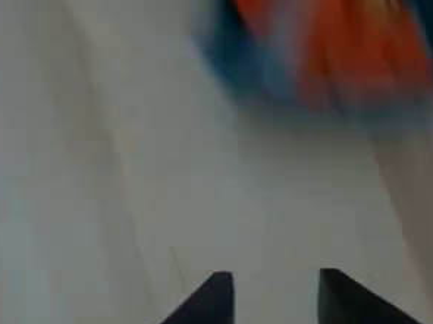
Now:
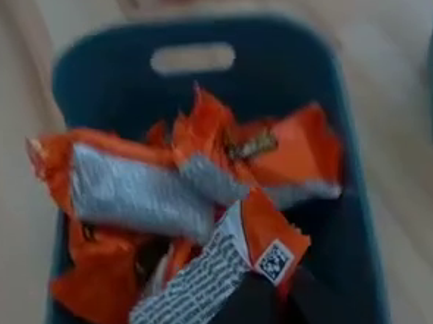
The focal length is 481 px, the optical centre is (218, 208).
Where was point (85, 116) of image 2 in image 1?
out of view
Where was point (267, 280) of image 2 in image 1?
on the gripper
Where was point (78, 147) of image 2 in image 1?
out of view
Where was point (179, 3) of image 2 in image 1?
out of view
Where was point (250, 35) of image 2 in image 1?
out of view
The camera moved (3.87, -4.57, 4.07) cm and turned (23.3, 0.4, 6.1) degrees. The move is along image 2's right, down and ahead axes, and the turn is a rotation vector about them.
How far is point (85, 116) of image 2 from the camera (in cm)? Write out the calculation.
Same point in image 1: out of view, so can't triangulate
Estimated depth: about 18.5 cm
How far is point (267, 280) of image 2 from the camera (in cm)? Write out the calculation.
Same point in image 1: it moves with the camera, so can't triangulate
Estimated depth: about 9.8 cm
